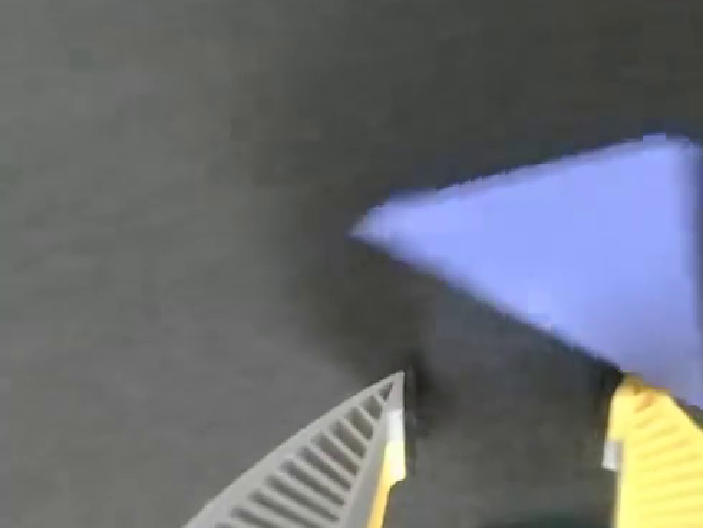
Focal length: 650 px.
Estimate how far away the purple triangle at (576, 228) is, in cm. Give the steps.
True span ≈ 3.0 cm
Endpoints: (530, 323), (619, 144)
Span in pixels = √((619 − 530)² + (323 − 144)²) = 200 px
Distance = focal length × true span ÷ span in pixels = 650 × 3.0 ÷ 200 = 9.8 cm
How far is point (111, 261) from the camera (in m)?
0.10
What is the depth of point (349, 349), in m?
0.11
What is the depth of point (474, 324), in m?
0.10
